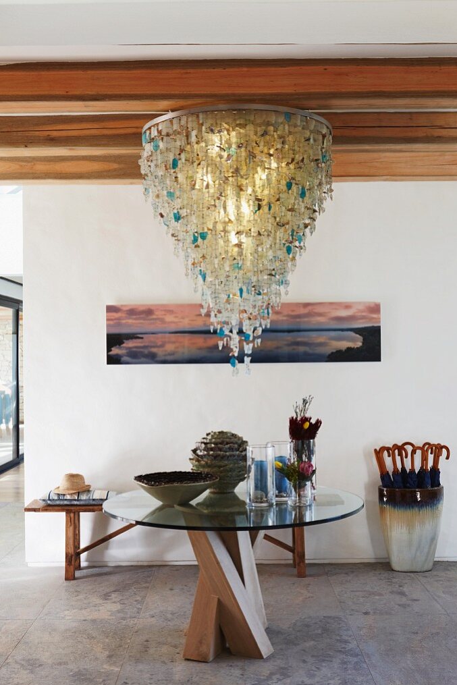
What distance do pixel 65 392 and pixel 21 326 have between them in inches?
212

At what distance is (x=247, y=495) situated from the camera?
10.3 ft

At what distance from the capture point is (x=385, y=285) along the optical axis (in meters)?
4.82

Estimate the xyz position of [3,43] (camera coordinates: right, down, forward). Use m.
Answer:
(-0.86, -1.14, 2.64)

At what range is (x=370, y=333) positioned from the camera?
4782 millimetres

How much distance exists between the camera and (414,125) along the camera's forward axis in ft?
12.3

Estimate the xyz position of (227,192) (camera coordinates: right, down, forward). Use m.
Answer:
(0.00, -0.66, 3.01)

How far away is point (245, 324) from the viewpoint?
3.33m

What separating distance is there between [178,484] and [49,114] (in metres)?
2.09

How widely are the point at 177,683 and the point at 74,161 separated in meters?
3.00

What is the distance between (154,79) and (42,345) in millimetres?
2325

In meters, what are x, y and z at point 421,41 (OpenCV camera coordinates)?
(0.75, -1.17, 2.69)

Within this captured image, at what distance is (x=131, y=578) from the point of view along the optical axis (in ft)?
14.6

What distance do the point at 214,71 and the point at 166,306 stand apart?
2.02 m

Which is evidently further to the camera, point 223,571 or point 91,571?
point 91,571

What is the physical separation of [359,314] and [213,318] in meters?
1.79

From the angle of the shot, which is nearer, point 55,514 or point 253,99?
point 253,99

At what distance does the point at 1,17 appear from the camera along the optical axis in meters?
2.49

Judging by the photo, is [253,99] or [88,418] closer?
[253,99]

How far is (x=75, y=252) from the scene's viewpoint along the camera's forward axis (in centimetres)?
480

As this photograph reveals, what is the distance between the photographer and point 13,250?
705cm
